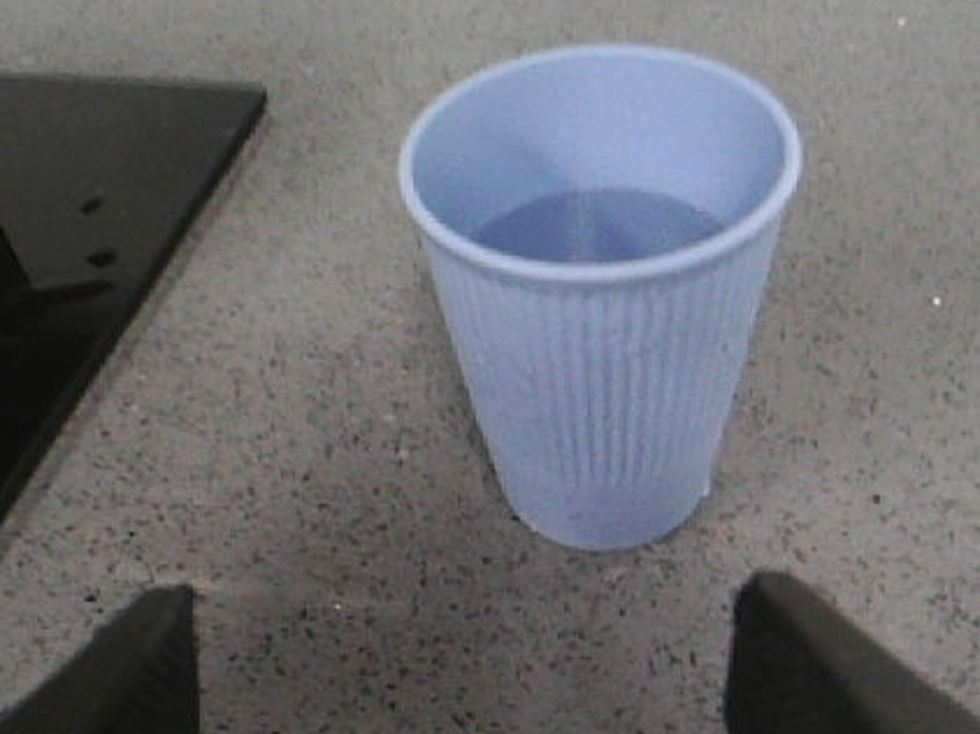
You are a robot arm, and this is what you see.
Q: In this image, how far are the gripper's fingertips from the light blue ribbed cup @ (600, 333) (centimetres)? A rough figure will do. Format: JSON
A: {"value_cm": 11}
